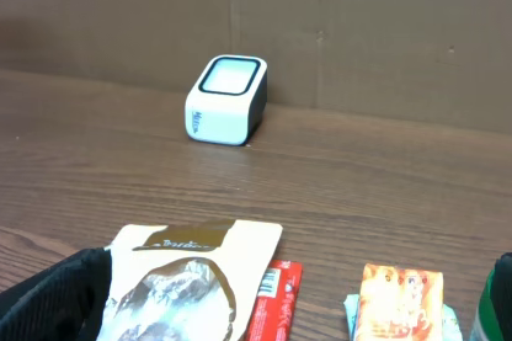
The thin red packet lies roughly 22.1cm from the fingertips.
